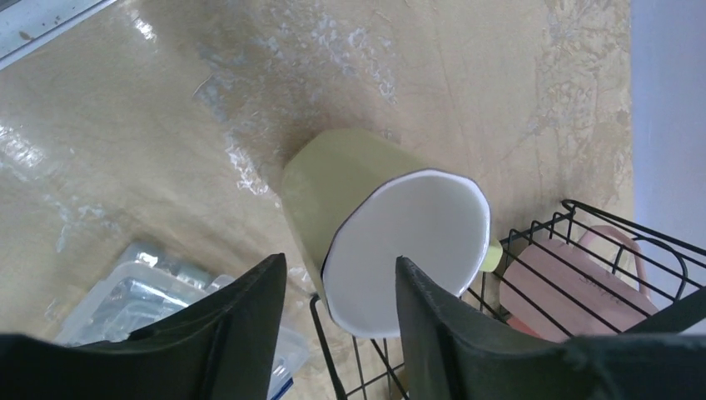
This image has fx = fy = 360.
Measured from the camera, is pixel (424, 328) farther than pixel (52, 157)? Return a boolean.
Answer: False
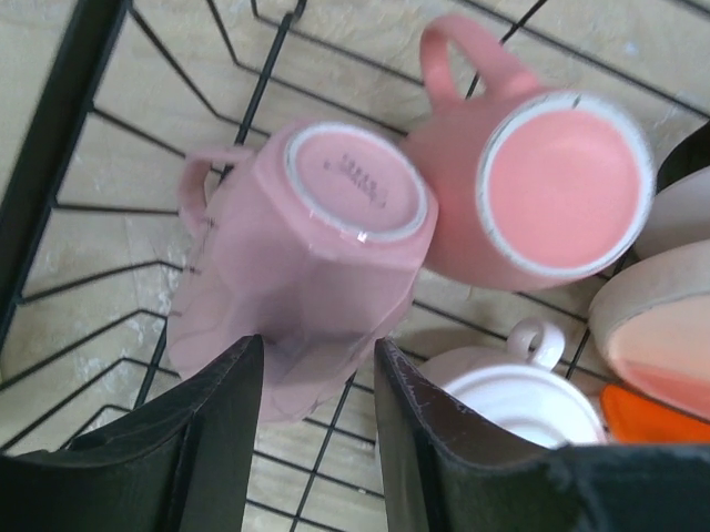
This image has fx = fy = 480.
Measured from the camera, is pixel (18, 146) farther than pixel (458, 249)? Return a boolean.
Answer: True
